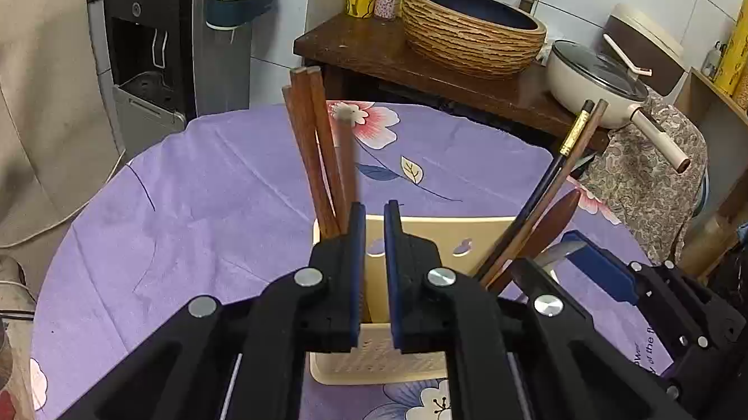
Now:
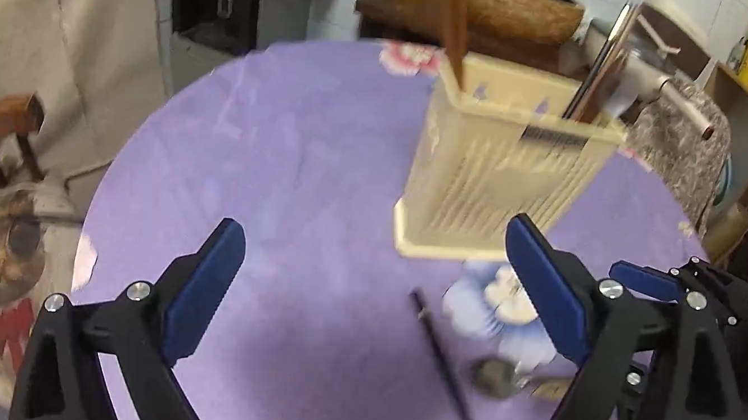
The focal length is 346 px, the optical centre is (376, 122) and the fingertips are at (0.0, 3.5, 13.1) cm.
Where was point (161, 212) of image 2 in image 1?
[91, 337]
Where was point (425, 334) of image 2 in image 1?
out of view
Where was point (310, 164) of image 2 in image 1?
[225, 278]
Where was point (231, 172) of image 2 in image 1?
[149, 293]
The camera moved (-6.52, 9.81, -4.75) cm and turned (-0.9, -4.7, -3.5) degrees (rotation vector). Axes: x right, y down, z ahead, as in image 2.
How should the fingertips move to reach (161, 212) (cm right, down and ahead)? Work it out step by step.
In image 1: (91, 337)
Lens distortion: too large to triangulate
Estimated depth ≈ 25.4 cm
Right of the camera ≈ -18.9 cm
Down from the camera ≈ 7.9 cm
Offset = (right, down, depth) - fingertips = (-18.9, 7.9, 25.4) - (0.0, 3.5, 13.1) = (-18.9, 4.4, 12.3) cm
Would closing now pinch that exact spot? no
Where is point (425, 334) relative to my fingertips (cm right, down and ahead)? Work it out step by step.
In image 1: out of view, so can't triangulate
Estimated depth ≈ 22.1 cm
Right of the camera ≈ 3.6 cm
Down from the camera ≈ 15.8 cm
Offset = (right, down, depth) - fingertips = (3.6, 15.8, 22.1) - (0.0, 3.5, 13.1) = (3.6, 12.3, 9.0) cm
Would closing now pinch that exact spot? no
